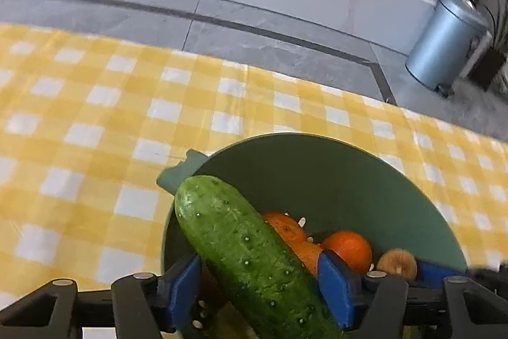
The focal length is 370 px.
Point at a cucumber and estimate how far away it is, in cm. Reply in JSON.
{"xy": [259, 273], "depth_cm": 13.8}
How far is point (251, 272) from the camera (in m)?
0.139
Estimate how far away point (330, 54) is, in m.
1.373
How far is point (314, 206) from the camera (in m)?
0.281
